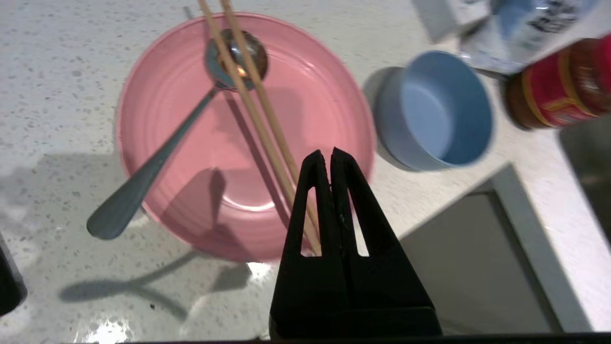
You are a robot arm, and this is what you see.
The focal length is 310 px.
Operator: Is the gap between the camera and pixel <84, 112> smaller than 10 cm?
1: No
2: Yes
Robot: 1
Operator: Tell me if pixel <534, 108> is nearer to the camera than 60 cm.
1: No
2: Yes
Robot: 2
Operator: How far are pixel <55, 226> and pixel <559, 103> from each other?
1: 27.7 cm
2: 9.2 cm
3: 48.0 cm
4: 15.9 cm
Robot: 3
